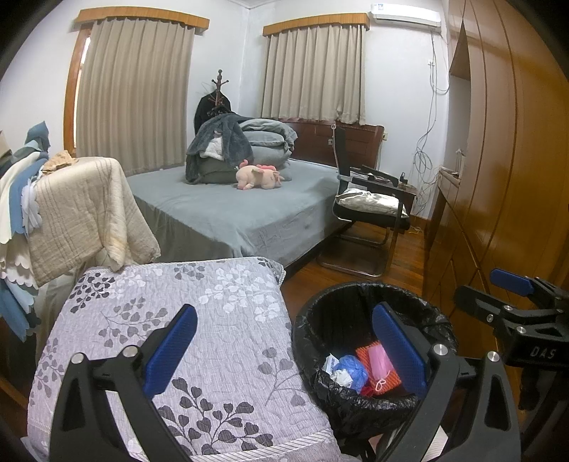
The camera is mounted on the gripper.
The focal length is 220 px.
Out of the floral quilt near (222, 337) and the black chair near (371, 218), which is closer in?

The floral quilt is closest.

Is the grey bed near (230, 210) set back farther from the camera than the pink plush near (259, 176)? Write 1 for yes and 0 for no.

0

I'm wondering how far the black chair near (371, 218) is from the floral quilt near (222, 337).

It comes to 1096 mm.

